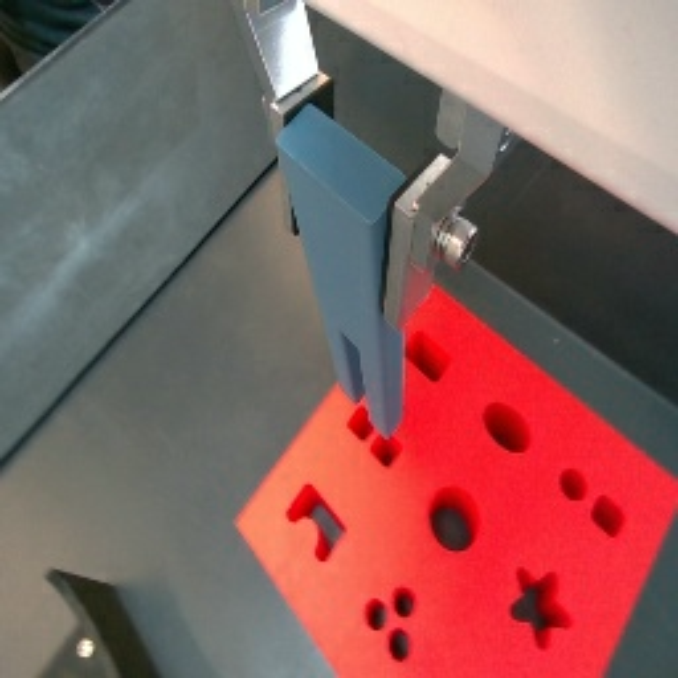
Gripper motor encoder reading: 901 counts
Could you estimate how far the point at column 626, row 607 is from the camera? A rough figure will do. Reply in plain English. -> I'd say 26 centimeters.
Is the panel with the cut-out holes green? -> No, the panel with the holes is red.
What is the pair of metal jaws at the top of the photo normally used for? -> They are used for gripping and holding objects.
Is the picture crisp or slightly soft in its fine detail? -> Slightly soft
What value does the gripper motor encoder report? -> 901 counts
